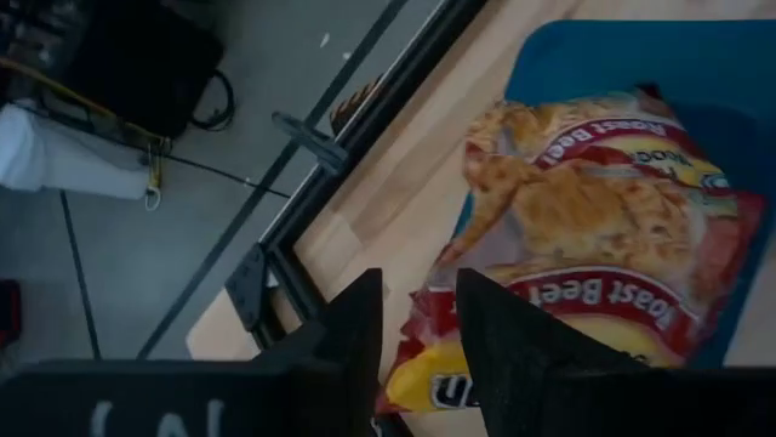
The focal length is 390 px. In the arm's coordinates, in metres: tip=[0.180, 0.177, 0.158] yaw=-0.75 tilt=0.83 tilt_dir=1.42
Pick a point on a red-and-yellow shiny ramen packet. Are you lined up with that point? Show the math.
Red-and-yellow shiny ramen packet: pixel (606, 256)
Where the gripper would land if it went straight down: (551, 321)
Gap right in the picture ≈ 0.042 m
Gap up in the picture ≈ 0.020 m
Picture right, in the arm's axes = (cos(yaw), sin(yaw)) = (cos(-0.75), sin(-0.75)) = (0.732, -0.682)
Picture up, in the arm's axes = (-sin(yaw), cos(yaw)) = (0.682, 0.732)
Move = gap right · picture right + gap up · picture up = 0.042 · (0.732, -0.682) + 0.020 · (0.682, 0.732) = (0.044, -0.014) m
Goal = tip + move = (0.180, 0.177) + (0.044, -0.014) = (0.224, 0.163) m
Distance to move = √(0.044² + (-0.014)²) = 0.046 m
Lined up (within 0.02 m)? 0.046 ≥ 0.02, so no
